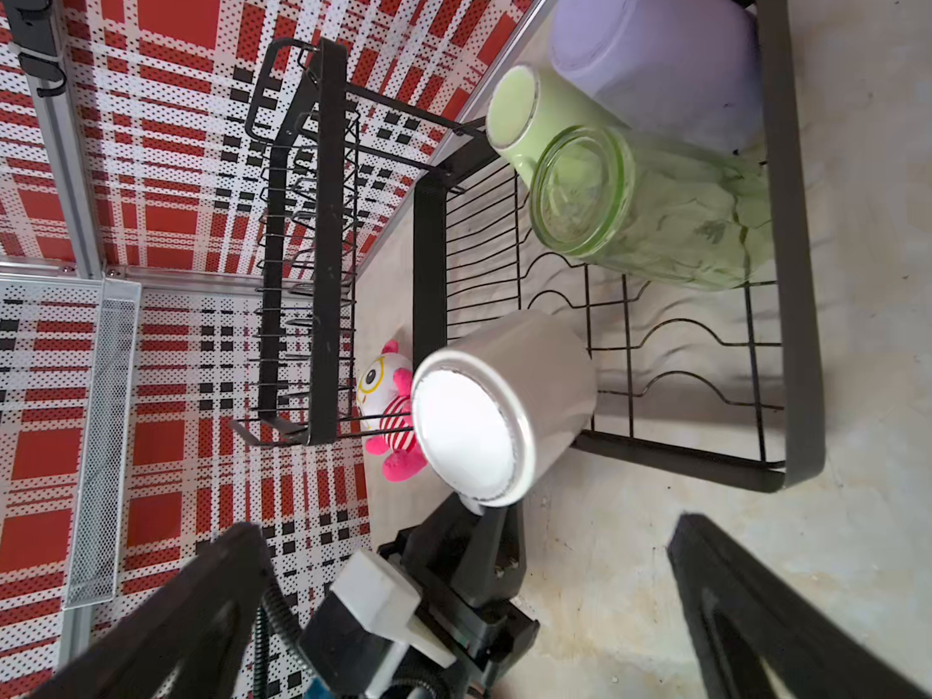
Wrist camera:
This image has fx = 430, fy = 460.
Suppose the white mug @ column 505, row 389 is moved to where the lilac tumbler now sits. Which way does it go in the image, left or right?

right

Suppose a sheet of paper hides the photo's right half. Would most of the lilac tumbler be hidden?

yes

